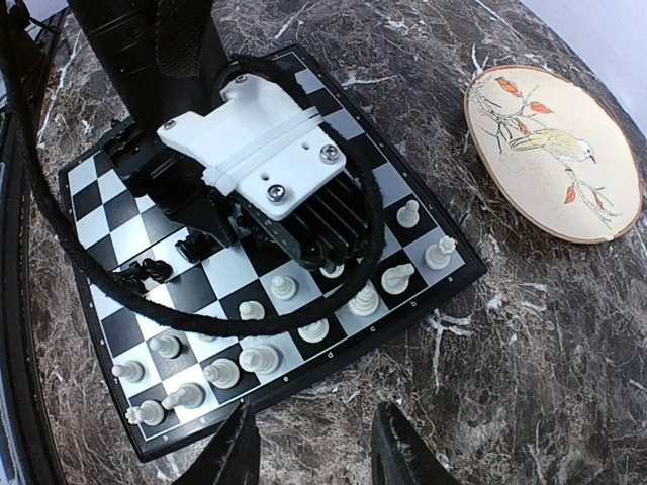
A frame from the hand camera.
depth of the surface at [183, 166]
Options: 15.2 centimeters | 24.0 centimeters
15.2 centimeters
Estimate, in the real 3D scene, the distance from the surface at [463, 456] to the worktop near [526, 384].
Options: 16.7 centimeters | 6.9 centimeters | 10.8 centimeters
6.9 centimeters
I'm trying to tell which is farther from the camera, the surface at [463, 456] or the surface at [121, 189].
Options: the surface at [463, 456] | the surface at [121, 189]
the surface at [121, 189]
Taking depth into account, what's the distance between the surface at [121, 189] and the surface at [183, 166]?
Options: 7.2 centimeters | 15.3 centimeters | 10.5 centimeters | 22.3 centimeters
15.3 centimeters
